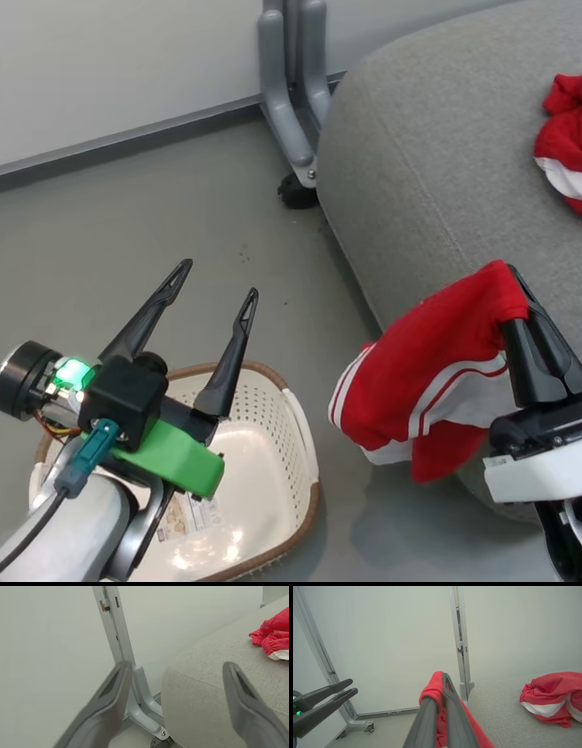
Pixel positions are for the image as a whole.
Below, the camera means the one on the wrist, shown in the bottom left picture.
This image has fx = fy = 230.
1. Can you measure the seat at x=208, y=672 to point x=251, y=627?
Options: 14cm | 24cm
24cm
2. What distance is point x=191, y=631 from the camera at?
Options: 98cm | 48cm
98cm
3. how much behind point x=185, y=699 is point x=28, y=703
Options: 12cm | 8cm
12cm
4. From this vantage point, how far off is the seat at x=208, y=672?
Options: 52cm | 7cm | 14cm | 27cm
52cm
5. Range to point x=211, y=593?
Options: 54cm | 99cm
99cm
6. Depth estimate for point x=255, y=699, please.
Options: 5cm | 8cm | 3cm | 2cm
8cm
